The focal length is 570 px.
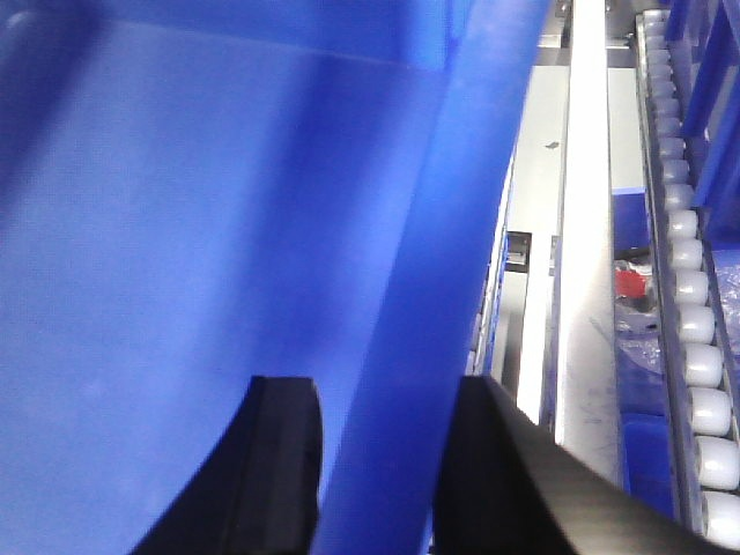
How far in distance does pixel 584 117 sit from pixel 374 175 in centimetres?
32.6

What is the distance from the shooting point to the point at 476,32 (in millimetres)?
146

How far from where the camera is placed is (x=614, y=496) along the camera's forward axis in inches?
2.82

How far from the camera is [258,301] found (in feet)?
0.876

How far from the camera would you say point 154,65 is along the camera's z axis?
318 mm

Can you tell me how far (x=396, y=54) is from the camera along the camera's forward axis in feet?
0.999

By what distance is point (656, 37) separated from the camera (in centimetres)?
72.6

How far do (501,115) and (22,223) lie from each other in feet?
0.847

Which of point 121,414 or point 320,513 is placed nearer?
point 320,513

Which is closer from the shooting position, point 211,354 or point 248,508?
point 248,508

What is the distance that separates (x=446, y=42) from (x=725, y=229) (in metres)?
0.318

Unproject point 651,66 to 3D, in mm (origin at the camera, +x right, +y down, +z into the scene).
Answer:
(344, -235, 702)

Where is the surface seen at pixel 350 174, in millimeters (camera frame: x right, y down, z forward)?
(-9, -43, 289)

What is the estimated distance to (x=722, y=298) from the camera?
43.7 centimetres

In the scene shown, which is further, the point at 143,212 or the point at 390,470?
the point at 143,212

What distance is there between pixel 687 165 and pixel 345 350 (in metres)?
0.447

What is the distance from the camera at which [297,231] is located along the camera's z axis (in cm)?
27.9
